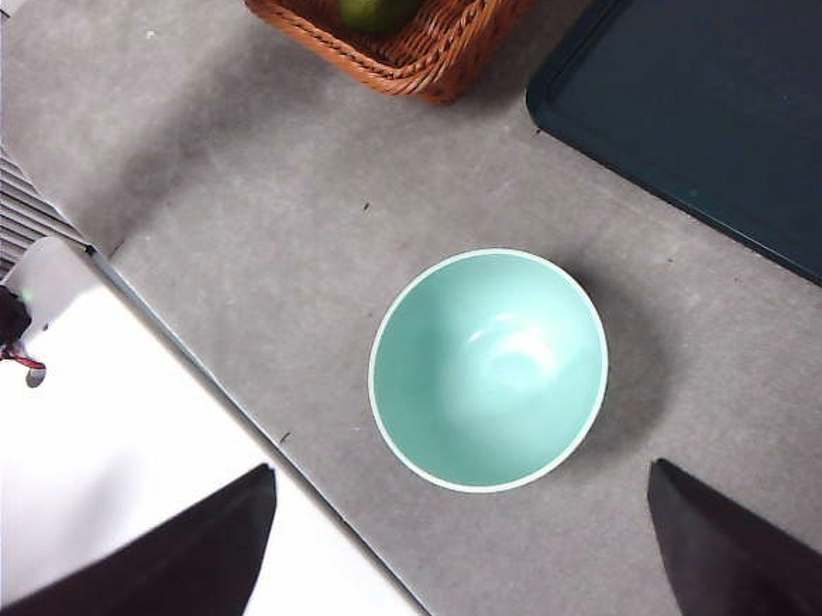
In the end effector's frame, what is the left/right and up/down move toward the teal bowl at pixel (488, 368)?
In the gripper's own frame, pointing the fingers straight at the teal bowl at pixel (488, 368) calls for a shift of 14 millimeters right and 78 millimeters down.
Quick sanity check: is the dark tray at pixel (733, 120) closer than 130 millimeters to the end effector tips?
Nope
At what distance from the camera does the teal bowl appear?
The teal bowl is at a depth of 357 millimeters.
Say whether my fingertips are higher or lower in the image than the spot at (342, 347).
In the image, the fingertips appear lower than the spot at (342, 347).
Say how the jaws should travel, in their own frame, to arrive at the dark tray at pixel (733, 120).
Measured from the fingertips in the gripper's frame, the dark tray at pixel (733, 120) lies 150 millimeters right, 52 millimeters up and 267 millimeters forward.
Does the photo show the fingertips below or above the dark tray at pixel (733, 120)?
The fingertips appear below the dark tray at pixel (733, 120) in the photo.
